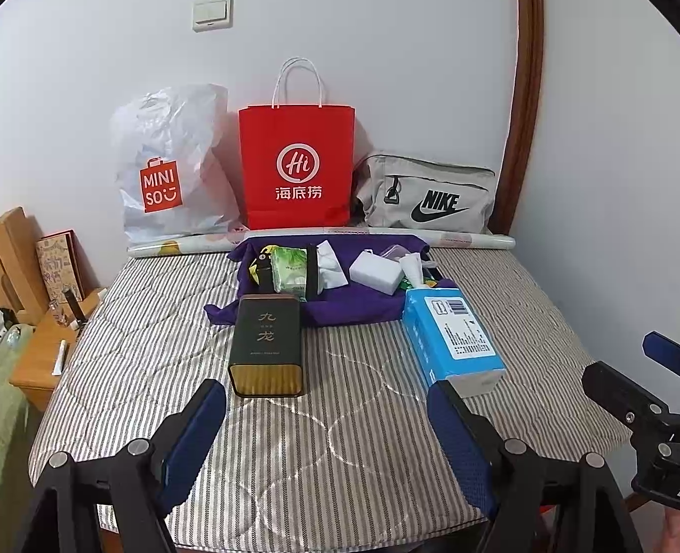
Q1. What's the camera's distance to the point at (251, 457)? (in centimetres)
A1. Roughly 26.9 centimetres

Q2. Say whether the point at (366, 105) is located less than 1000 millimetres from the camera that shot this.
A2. Yes

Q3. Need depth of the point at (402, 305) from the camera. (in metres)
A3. Roughly 0.448 metres

